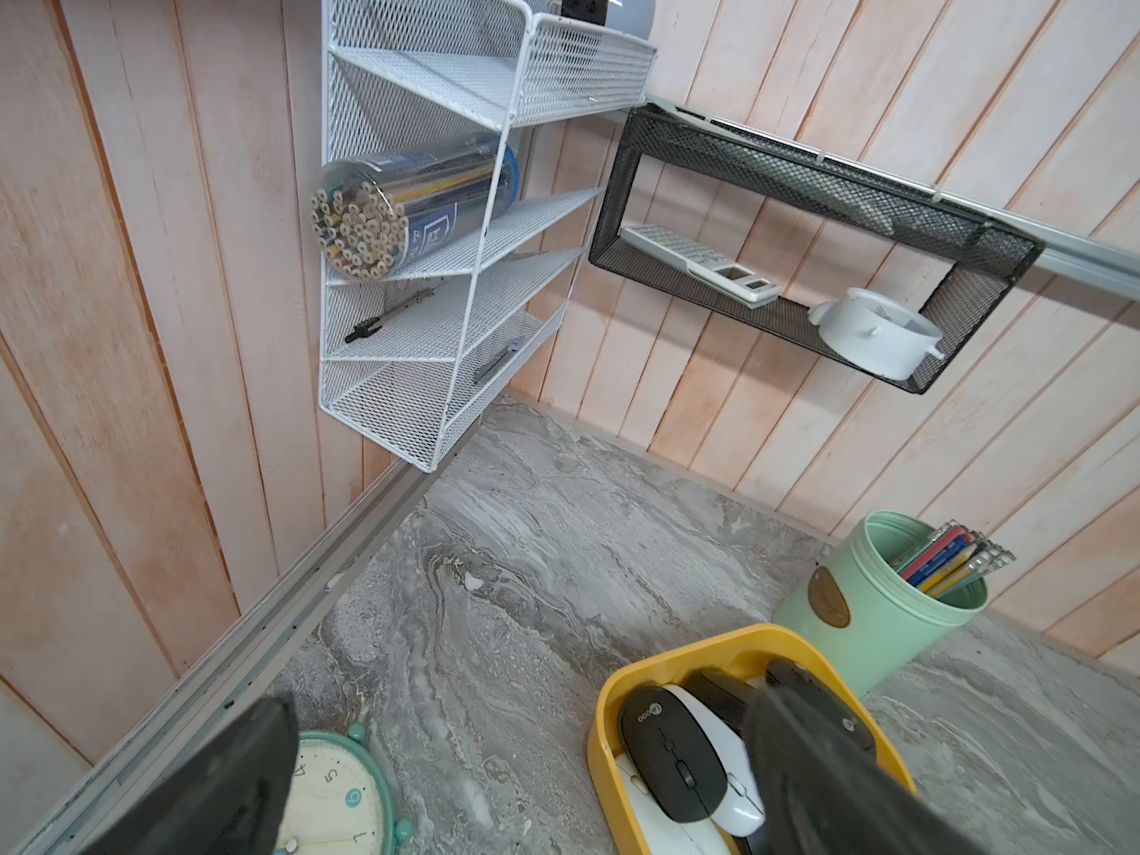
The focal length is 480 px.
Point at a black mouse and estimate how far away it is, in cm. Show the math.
Position in the image: (665, 740)
Opposite edges: (639, 772), (705, 734)
Apparent span = √((705 - 639)² + (772 - 734)²) = 76 px
True span ≈ 5.8 cm
Distance from the camera = focal length × true span / apparent span = 480 × 5.8 / 76 = 36.6 cm
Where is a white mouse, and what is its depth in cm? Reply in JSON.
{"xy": [741, 814], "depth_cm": 35.3}
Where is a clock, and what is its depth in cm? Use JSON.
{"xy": [337, 814], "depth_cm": 32.4}
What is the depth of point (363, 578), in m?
0.50
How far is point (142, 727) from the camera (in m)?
0.37
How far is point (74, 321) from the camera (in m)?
0.23
